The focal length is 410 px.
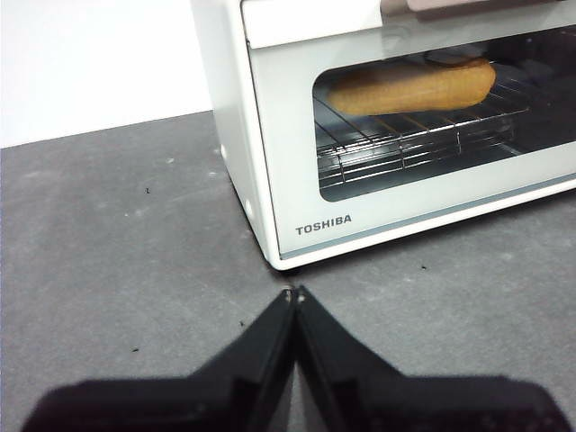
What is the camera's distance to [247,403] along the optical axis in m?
0.06

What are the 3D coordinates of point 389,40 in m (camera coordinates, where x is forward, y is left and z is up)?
(0.229, -0.053, 0.098)

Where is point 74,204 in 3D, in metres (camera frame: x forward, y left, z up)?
(0.455, 0.244, 0.013)

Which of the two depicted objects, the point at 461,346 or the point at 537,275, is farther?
the point at 537,275

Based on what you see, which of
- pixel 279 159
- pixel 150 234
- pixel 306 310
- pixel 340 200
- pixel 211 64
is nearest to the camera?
pixel 306 310

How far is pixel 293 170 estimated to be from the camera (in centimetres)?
25.4

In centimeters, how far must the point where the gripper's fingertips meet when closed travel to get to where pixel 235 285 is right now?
19.9

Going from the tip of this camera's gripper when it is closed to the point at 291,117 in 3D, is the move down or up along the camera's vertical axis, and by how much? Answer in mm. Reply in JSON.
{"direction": "up", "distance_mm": 87}

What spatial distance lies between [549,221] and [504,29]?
0.18m

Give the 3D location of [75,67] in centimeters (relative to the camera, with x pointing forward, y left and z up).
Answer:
(60.7, 32.5, 22.1)

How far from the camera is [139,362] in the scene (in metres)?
0.26

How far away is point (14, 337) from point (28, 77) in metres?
0.46

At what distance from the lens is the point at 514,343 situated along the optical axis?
247 millimetres

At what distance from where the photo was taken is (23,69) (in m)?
0.59

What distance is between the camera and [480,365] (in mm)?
237

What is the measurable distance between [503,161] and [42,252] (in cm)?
40.2

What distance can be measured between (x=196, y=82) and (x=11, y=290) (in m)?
0.44

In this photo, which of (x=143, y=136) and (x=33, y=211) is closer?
(x=33, y=211)

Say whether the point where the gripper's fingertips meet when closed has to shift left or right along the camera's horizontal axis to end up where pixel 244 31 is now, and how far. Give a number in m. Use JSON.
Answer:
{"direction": "left", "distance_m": 0.026}

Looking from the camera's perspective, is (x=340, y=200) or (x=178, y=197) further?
(x=178, y=197)

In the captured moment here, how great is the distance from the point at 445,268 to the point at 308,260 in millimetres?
106

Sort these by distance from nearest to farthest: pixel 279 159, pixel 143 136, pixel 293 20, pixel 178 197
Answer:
pixel 293 20 < pixel 279 159 < pixel 178 197 < pixel 143 136

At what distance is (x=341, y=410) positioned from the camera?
6.4 cm

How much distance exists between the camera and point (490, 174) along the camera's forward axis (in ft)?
1.00

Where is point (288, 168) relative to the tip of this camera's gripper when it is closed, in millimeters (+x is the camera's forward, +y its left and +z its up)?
(129, 5, 59)

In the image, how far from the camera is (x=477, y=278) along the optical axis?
0.30 metres

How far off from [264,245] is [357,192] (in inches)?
2.98
